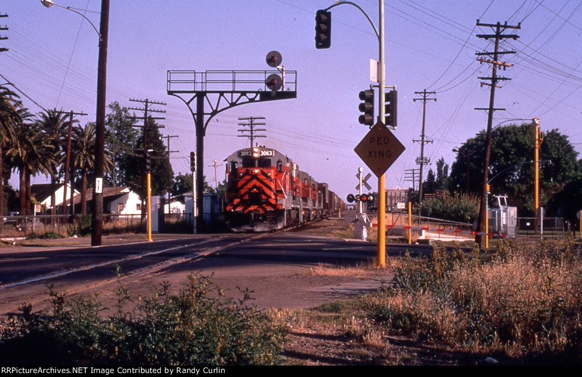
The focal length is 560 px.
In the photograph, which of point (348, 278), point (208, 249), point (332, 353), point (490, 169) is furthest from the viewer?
point (490, 169)

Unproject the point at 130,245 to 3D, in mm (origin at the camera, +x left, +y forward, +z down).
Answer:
(6365, 22250, 2253)

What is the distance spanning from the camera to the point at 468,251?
18.3 metres

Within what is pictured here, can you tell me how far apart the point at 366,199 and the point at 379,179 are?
10.1 meters

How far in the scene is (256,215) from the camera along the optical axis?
29.8 metres

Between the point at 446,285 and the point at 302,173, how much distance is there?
98.4 ft

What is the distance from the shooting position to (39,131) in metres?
55.1

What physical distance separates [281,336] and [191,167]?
29217mm

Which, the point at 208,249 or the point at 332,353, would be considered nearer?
the point at 332,353

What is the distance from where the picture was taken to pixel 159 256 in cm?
1652

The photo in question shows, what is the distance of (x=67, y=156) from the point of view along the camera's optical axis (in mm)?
50750

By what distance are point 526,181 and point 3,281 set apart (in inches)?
2311

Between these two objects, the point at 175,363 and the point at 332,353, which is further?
the point at 332,353

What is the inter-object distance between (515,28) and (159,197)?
23450mm

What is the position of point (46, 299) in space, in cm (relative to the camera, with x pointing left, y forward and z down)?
(342, 786, 156)

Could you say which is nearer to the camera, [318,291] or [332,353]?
[332,353]

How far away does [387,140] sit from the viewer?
40.8 ft

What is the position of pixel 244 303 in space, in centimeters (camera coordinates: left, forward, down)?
(73, 880, 181)

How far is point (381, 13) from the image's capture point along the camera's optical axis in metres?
13.6

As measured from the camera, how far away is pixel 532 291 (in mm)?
7203

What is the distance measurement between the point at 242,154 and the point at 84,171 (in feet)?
108

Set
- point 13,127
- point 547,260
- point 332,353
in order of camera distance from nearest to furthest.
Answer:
point 332,353
point 547,260
point 13,127

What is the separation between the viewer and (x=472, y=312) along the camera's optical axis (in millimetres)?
7266
